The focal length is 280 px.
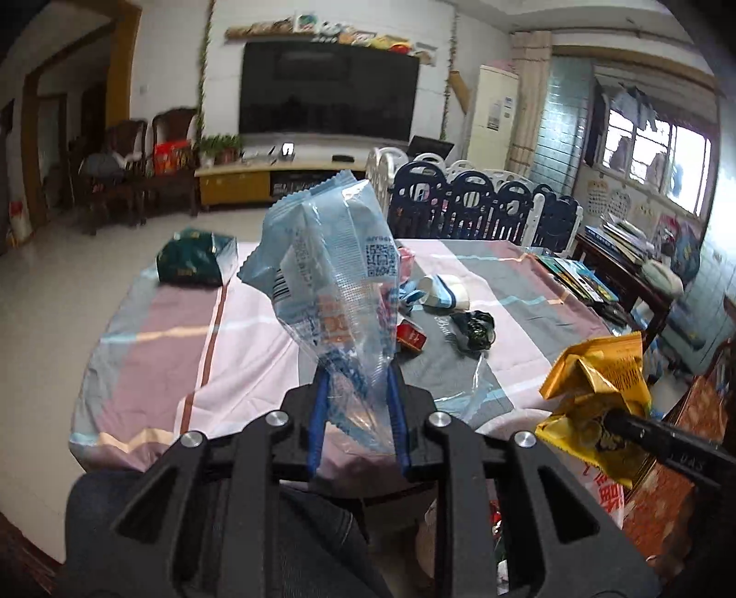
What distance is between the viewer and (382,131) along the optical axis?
8.060ft

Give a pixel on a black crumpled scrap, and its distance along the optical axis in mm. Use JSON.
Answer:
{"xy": [476, 328], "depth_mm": 402}

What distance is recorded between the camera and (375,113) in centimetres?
232.3

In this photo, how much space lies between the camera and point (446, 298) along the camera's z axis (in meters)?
0.49

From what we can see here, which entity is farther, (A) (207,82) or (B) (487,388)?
(A) (207,82)

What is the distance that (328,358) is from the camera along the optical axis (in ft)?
0.35

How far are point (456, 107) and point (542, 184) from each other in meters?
1.25

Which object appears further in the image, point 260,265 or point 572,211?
point 572,211

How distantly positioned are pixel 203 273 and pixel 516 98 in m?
3.08

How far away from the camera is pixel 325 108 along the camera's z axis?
7.247 ft

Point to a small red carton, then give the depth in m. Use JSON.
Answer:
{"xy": [411, 338], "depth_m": 0.386}

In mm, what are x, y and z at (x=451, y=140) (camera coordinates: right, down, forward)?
(1062, -1713, 2671)

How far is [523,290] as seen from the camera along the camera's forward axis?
0.59 m

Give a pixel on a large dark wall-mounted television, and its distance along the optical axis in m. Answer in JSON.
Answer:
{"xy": [329, 90], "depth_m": 2.106}

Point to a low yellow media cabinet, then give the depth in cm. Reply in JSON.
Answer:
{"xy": [234, 183], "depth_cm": 206.1}

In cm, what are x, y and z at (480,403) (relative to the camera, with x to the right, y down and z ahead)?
(16.5, 14.4, 33.1)

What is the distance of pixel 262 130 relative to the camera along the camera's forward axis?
7.245ft

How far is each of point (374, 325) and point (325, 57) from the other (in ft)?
9.32

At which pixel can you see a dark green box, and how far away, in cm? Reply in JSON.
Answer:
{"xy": [196, 264], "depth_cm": 46.7}

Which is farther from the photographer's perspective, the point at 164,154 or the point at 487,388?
the point at 164,154

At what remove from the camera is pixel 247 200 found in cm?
217.8

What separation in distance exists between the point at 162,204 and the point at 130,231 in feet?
1.86
